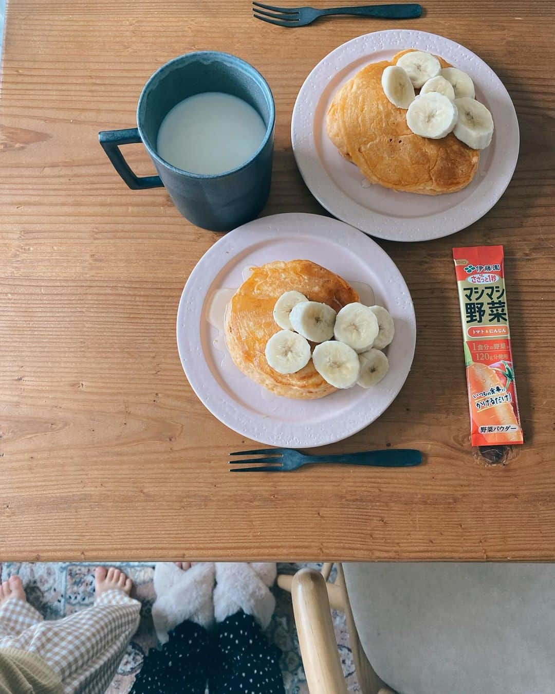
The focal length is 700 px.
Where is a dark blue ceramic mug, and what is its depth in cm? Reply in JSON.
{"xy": [201, 188], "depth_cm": 46.3}
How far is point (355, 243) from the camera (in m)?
0.524
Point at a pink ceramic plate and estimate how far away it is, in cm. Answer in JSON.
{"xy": [250, 394], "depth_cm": 50.7}
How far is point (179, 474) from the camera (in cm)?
50.8
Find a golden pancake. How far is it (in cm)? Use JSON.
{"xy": [394, 139], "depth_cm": 50.8}
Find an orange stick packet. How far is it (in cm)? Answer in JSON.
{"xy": [487, 345], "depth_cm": 52.4}
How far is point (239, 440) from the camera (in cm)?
51.4
